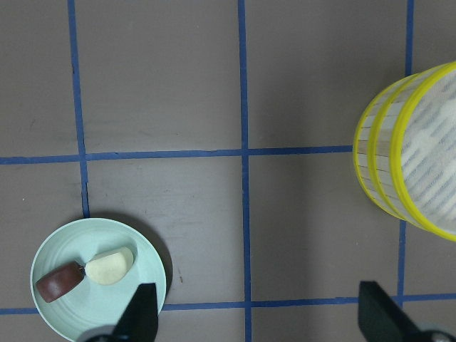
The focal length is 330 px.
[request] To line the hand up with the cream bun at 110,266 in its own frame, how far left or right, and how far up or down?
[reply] left: 181mm, down: 108mm
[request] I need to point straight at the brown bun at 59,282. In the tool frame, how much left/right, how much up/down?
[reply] left: 255mm, down: 131mm
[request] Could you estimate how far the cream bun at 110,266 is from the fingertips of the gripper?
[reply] 364mm
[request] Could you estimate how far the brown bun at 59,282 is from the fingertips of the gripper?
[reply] 412mm
